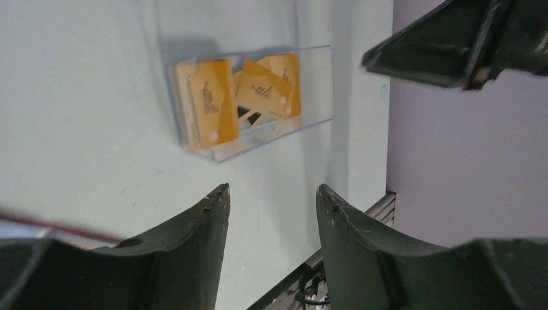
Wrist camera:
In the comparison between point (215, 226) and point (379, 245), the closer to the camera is point (379, 245).
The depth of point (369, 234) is 8.0 cm.
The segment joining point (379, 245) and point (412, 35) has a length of 20.6 cm.
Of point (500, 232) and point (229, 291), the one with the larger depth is point (500, 232).
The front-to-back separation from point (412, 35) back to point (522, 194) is 34.6 cm.
